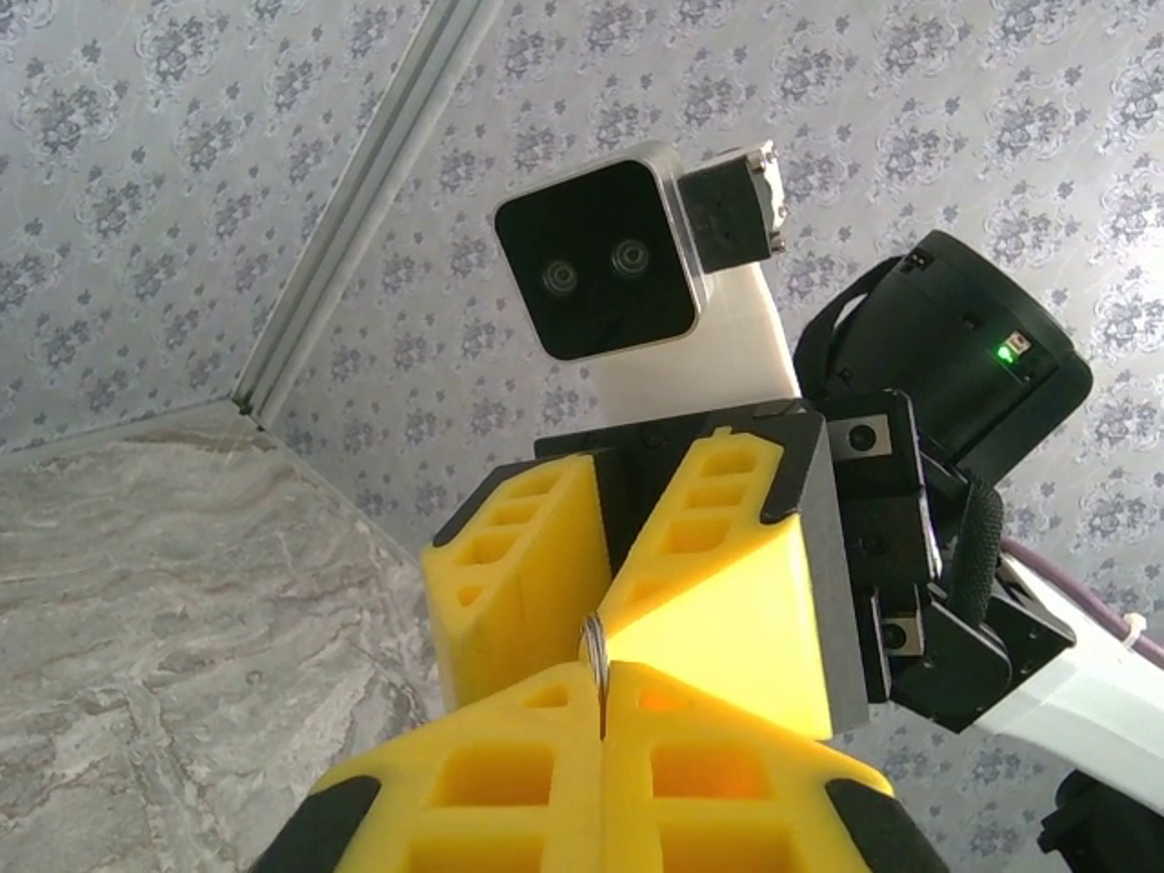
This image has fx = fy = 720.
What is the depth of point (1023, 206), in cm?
59.6
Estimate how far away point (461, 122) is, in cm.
72.1
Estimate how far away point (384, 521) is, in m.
0.87
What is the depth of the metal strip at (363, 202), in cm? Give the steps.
Actual size ≈ 5.0 cm
Opposite edges: (337, 189), (382, 212)
Apparent size = √((382 − 337)² + (212 − 189)²) = 51 px
Distance = focal length × actual size ÷ apparent size = 720 × 5.0 ÷ 51 = 70.6 cm
